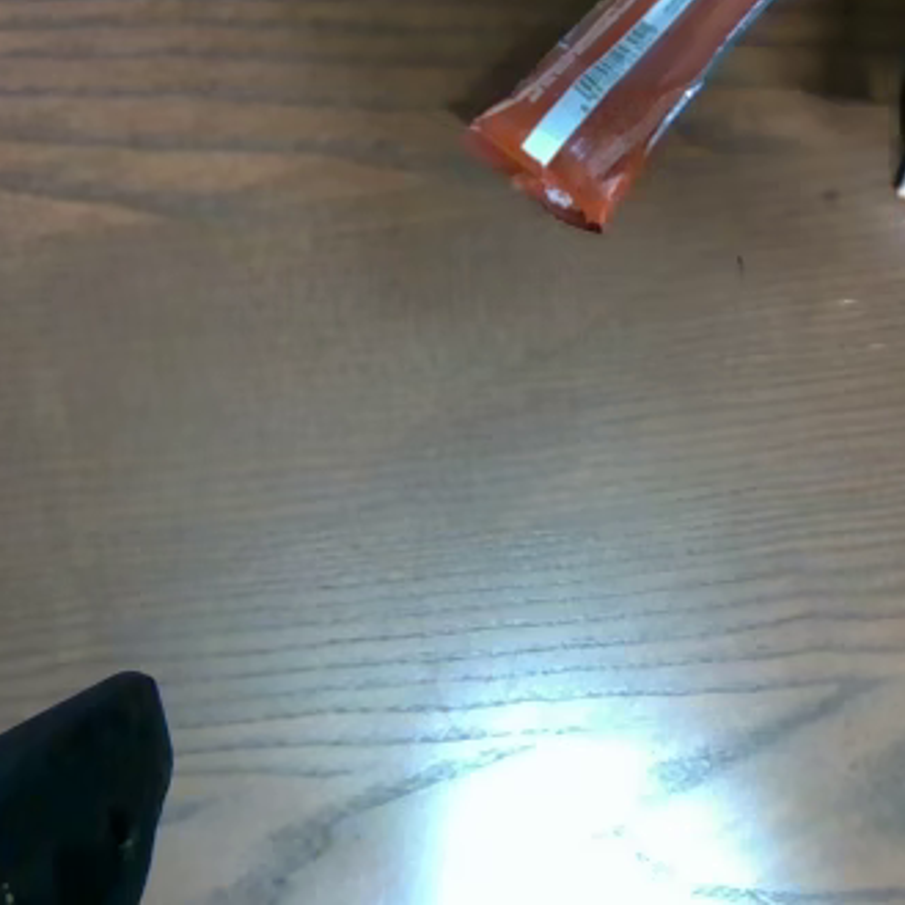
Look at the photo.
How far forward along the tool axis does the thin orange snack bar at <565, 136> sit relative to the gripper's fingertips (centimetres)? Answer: 19.8 cm
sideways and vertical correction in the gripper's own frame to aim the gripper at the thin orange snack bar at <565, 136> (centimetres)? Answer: left: 0.6 cm / up: 3.0 cm
